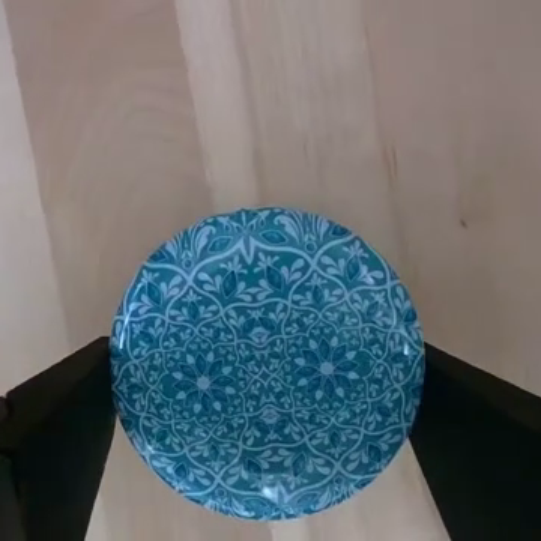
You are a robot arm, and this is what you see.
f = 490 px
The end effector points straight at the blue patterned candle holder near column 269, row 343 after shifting 0.1 centimetres to the right and 1.3 centimetres up.
